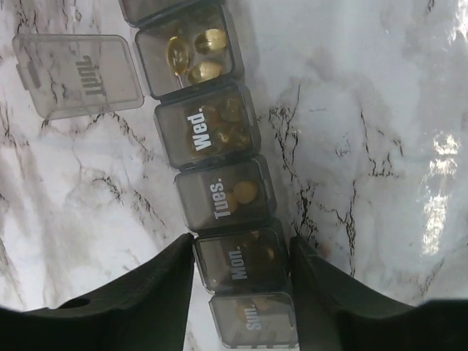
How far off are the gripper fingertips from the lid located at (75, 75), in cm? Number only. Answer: 12.0
